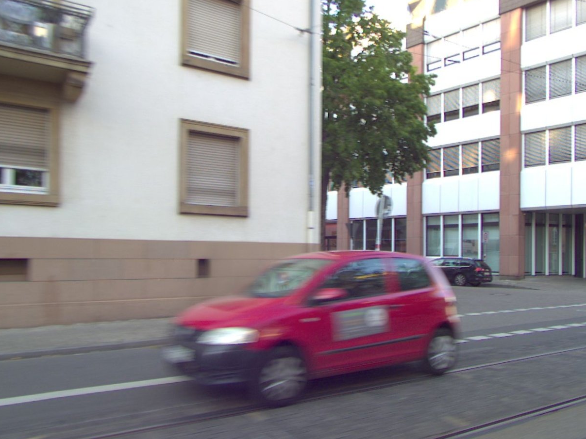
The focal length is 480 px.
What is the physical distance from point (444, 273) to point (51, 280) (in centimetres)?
721

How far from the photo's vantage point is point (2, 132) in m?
8.79

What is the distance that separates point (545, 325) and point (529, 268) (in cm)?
2030

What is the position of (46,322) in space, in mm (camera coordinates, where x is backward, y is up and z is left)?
(-8845, -1906, 4758)

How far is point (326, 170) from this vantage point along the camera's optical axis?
2030cm

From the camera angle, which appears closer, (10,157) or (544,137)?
(10,157)

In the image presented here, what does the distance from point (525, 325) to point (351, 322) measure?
251 inches

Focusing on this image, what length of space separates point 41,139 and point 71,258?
2.31 metres

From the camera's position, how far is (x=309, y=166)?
12603 mm

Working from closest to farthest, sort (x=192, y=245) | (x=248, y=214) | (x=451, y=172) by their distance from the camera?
(x=192, y=245) → (x=248, y=214) → (x=451, y=172)

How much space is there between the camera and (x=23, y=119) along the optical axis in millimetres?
9020

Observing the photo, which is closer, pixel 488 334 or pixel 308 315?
pixel 308 315

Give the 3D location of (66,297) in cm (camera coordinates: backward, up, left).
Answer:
(-917, -148, 451)

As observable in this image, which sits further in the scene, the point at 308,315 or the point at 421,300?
the point at 421,300

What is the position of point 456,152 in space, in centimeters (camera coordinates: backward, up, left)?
(-3027, 392, -992)

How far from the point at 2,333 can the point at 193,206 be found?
4511 mm

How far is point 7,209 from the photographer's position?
860cm

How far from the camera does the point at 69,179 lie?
9295 millimetres

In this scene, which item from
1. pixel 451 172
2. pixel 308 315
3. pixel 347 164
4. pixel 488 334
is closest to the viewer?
pixel 308 315

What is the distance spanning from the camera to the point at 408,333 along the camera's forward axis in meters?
5.73

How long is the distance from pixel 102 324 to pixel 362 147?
51.8 ft

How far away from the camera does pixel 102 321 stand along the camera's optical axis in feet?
30.0

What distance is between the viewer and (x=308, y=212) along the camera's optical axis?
1248 cm
